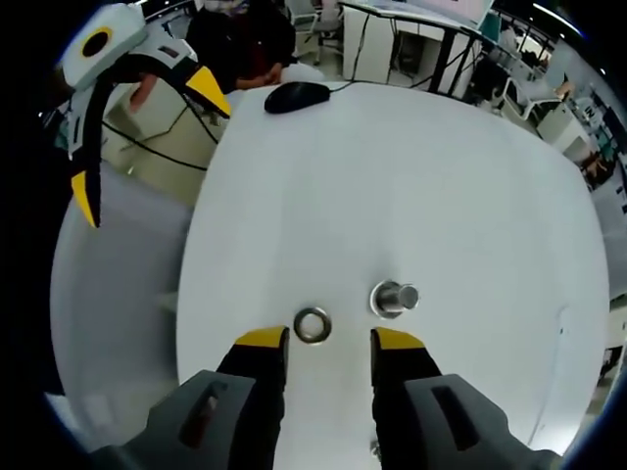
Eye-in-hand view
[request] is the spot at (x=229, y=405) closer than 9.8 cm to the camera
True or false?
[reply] true
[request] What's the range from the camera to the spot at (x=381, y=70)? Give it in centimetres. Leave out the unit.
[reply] 118.6
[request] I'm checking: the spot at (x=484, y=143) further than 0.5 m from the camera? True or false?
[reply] false
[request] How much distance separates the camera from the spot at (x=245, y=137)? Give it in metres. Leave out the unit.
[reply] 0.269
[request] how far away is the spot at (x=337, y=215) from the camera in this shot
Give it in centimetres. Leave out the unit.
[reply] 21.7
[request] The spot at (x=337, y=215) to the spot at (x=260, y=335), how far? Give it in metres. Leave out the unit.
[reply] 0.154
